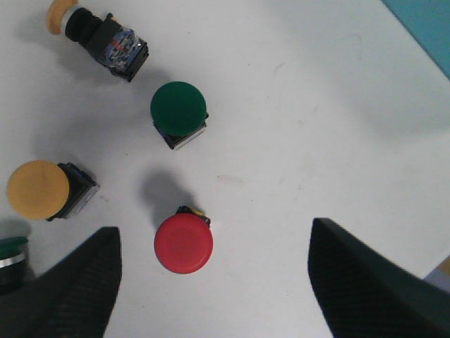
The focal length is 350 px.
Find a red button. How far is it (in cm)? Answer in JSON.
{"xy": [183, 242], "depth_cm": 23.1}
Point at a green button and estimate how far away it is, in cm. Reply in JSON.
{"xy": [178, 105], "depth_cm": 24.2}
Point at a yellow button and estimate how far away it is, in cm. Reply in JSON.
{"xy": [37, 189], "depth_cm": 22.6}
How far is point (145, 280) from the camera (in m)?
0.30
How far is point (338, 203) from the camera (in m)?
0.32
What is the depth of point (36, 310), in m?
0.07
